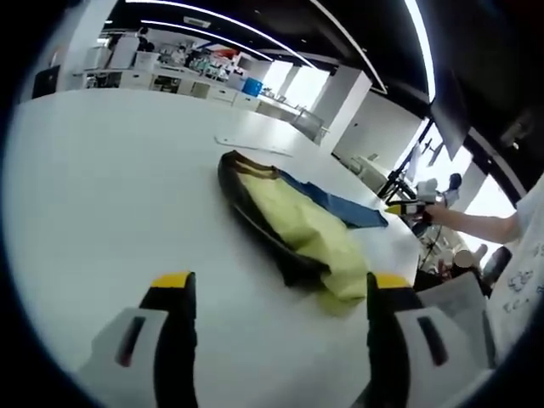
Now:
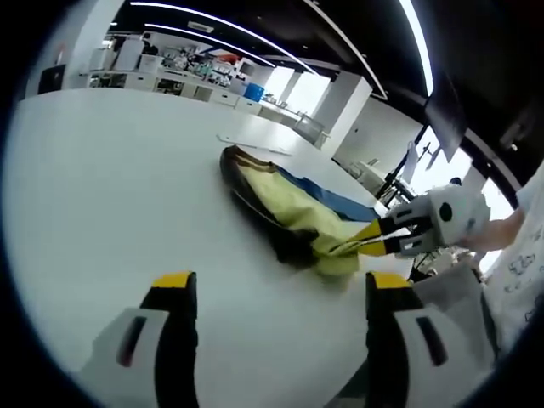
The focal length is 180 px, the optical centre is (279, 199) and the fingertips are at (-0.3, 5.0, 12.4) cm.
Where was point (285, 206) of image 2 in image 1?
[291, 222]
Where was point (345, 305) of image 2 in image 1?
[351, 325]
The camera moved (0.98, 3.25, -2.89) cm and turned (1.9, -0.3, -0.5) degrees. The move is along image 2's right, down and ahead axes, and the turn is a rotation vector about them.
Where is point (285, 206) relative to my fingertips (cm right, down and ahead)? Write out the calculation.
In image 1: (291, 222)
Lens distortion: small
Corrected for the turn = (291, 222) rotated by (-1.9, 0.3, 0.5) degrees = (292, 228)
Shift in y = 228 - 206 = 22 px
Pixels from centre = 228 - 199 = 29 px
Depth = (focal length * move down - pixels from centre * move ahead) / shift = (180 * 3.25 - 29 * (-2.89)) / 22 = (585 - (-83.81)) / 22 = 668.81 / 22 = 30.4 cm
Right of the camera = (x - centre x) * depth / focal length = (285 - 279) * 30.4 / 180 = 1.0 cm
Down from the camera = (y - centre y) * depth / focal length = (206 - 199) * 30.4 / 180 = 1.2 cm
Offset = (right, down, depth) - fingertips = (1.0, 1.2, 30.4) - (-0.3, 5.0, 12.4) = (1.3, -3.8, 18.0) cm
Would closing now pinch that exact spot? no
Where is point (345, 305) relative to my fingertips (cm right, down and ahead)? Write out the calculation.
In image 1: (351, 325)
Lens distortion: too large to triangulate
Estimated depth: about 21.5 cm
Right of the camera: about 9.5 cm
Down from the camera: about 15.3 cm
Offset = (right, down, depth) - fingertips = (9.5, 15.3, 21.5) - (-0.3, 5.0, 12.4) = (9.8, 10.3, 9.1) cm
Would closing now pinch that exact spot? no
